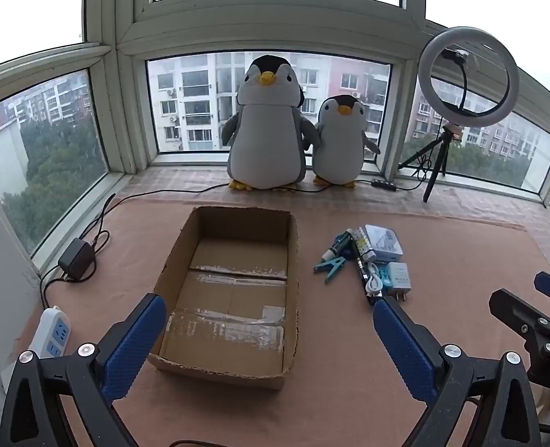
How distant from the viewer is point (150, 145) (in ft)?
2.103

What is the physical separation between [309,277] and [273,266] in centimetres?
5.9

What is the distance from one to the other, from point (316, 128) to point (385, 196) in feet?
0.778

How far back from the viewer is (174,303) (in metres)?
0.325

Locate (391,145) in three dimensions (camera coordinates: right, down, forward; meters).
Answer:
(0.311, -0.205, 0.599)

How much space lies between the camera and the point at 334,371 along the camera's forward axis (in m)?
0.268

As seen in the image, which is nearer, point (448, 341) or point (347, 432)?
point (347, 432)

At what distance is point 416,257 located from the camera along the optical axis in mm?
421

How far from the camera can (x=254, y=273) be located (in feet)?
1.253

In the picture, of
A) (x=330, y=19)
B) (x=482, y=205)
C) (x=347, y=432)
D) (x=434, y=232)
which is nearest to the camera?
(x=347, y=432)

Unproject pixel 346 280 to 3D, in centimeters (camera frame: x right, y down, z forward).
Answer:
(11.3, 9.0, 38.2)

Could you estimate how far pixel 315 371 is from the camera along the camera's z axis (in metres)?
0.269

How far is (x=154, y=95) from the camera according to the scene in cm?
57.7

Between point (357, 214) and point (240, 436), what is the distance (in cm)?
45.5

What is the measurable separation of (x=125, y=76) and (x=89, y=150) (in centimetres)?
21.1

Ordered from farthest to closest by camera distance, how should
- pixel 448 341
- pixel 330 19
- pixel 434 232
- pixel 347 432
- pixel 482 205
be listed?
pixel 482 205 → pixel 434 232 → pixel 330 19 → pixel 448 341 → pixel 347 432

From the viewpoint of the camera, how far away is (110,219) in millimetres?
477

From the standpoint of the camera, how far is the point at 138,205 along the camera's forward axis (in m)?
0.519

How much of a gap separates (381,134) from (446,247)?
0.348 m

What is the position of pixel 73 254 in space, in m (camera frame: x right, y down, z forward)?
(-0.351, 0.055, 0.335)

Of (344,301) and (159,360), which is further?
(344,301)

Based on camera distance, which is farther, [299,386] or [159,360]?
[299,386]

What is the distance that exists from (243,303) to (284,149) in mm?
332
